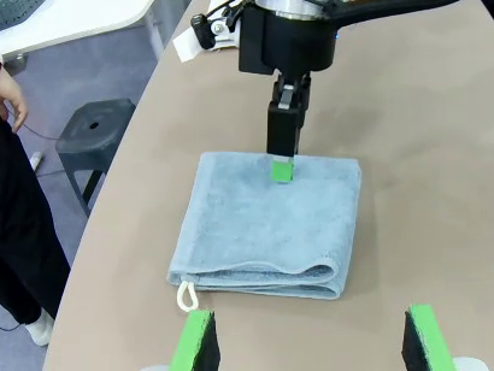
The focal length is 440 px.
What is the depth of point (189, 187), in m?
0.505
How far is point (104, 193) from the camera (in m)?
0.516
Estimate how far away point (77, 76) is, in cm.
241.1
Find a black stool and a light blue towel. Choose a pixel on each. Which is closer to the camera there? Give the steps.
Black stool: at (88, 142), depth: about 131.3 cm
Light blue towel: at (257, 235), depth: about 44.7 cm
Depths: 44.7 < 131.3
Answer: light blue towel
